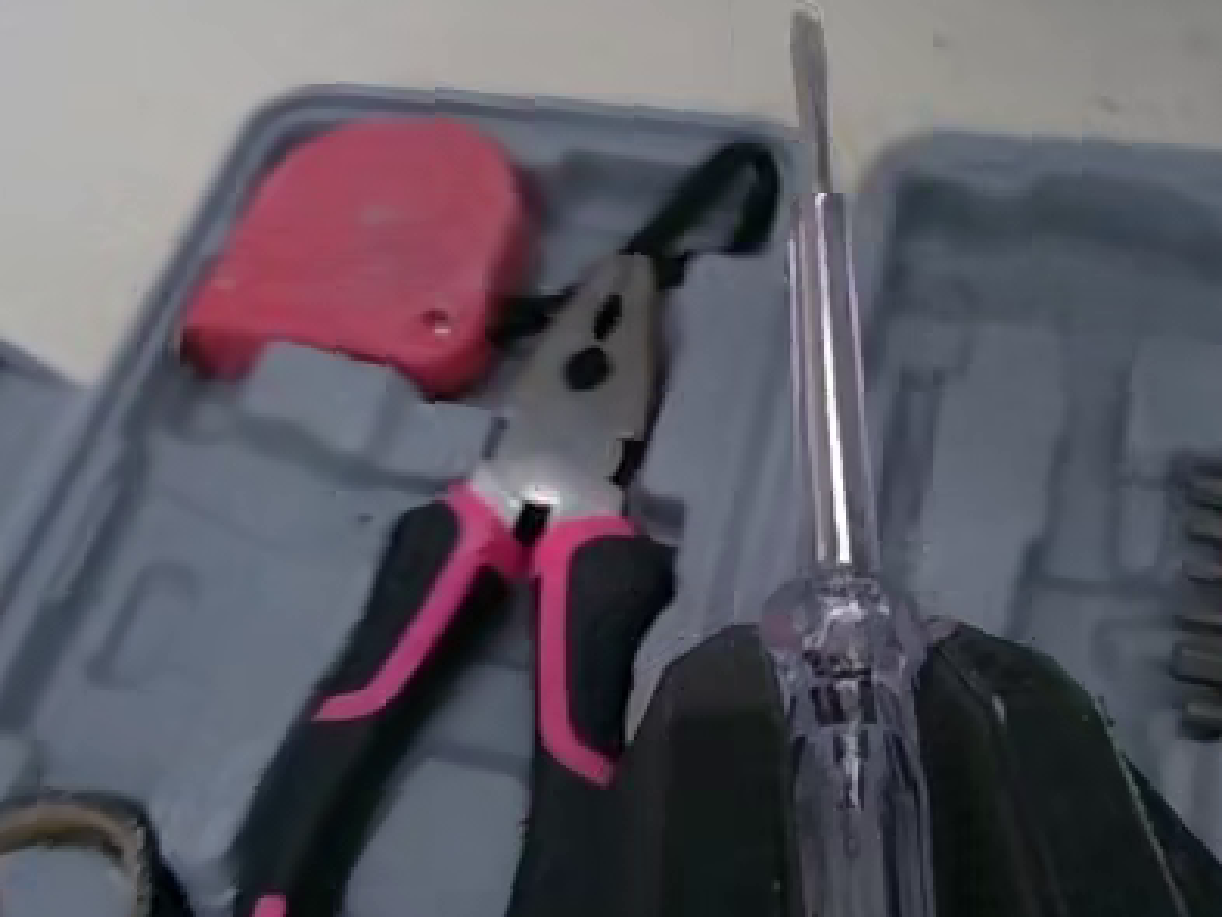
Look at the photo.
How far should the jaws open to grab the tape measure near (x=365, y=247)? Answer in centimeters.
Roughly 5.9 cm
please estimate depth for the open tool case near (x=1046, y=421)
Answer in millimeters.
Roughly 197 mm
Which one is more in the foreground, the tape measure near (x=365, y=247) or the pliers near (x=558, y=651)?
The pliers
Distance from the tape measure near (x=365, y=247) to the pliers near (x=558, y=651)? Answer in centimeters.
Roughly 9.3 cm
